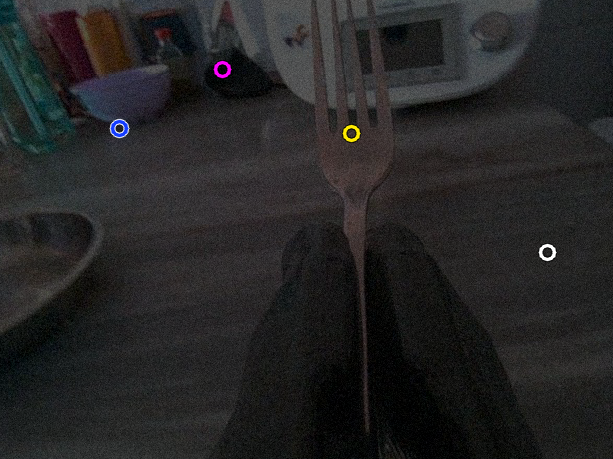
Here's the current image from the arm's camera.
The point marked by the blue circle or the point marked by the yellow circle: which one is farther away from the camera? the point marked by the blue circle
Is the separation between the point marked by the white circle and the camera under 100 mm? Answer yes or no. no
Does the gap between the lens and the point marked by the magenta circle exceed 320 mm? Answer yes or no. yes
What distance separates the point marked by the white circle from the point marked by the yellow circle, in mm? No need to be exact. about 144 mm
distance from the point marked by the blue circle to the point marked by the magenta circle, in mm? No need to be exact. about 176 mm
